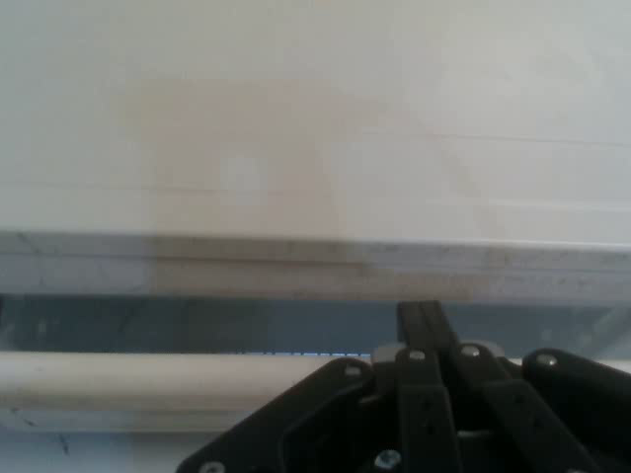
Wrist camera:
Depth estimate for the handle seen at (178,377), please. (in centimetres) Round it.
21 cm
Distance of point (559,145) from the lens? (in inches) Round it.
10 in
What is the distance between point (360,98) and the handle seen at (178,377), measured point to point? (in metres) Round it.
0.14 m
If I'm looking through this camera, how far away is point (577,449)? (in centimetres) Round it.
10 cm
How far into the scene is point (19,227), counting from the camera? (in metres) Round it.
0.22 m
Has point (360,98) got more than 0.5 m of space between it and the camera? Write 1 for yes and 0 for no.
0
